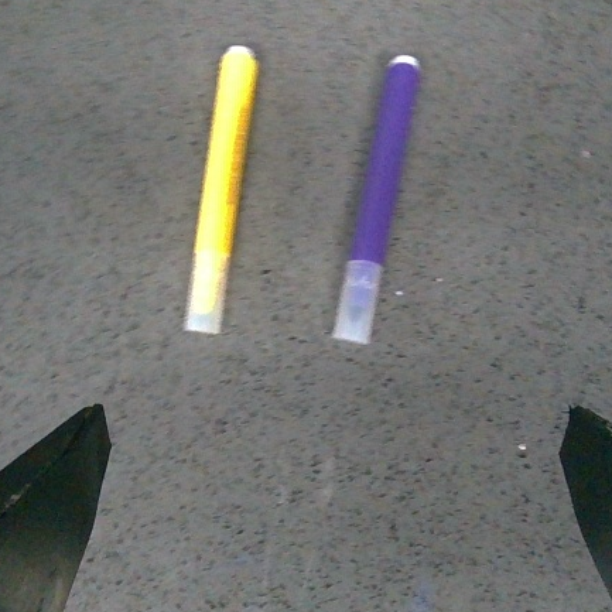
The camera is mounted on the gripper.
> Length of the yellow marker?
around 12.9 cm
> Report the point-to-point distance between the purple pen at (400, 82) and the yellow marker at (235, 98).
around 7.3 cm
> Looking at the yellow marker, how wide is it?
around 1.6 cm
